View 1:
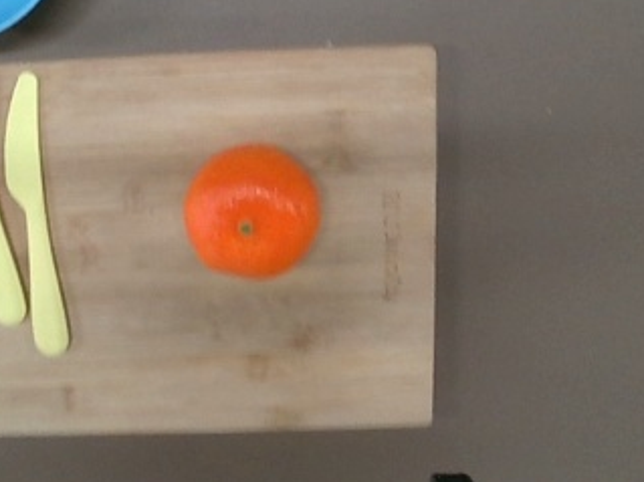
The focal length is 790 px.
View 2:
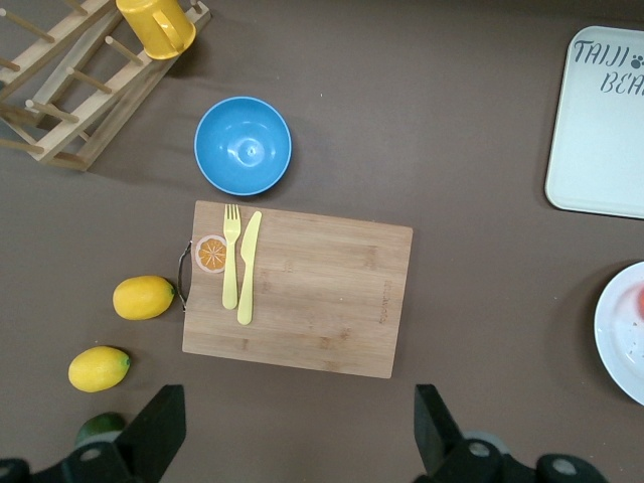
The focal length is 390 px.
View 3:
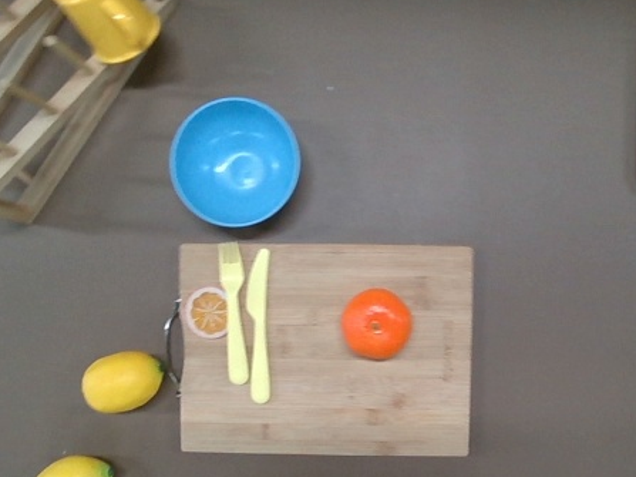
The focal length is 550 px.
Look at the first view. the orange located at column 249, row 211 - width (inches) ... 2.9
